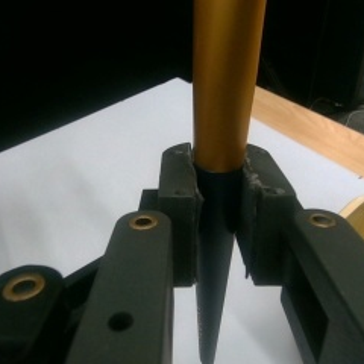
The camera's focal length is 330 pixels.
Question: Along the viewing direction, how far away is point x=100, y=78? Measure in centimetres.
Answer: 81.6 cm.

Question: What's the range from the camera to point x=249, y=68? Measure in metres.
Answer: 0.079 m.

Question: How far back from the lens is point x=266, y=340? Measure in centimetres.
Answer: 26.8 cm.

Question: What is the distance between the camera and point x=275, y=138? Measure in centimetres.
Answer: 46.6 cm.

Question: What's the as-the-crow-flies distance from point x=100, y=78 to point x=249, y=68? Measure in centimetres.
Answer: 80.1 cm.

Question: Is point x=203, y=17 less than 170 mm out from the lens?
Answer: Yes.

